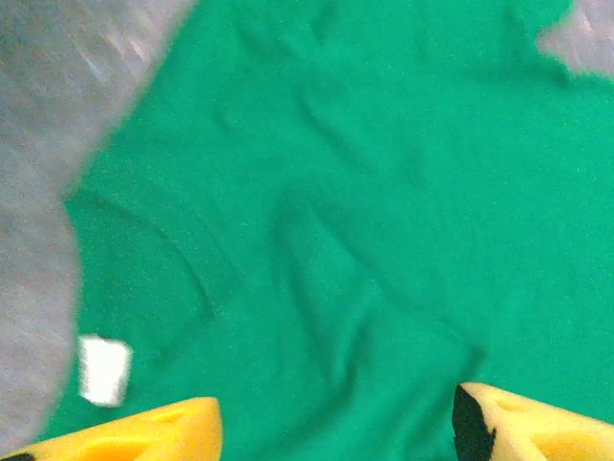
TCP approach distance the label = 0.096 m
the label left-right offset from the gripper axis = 0.122 m left
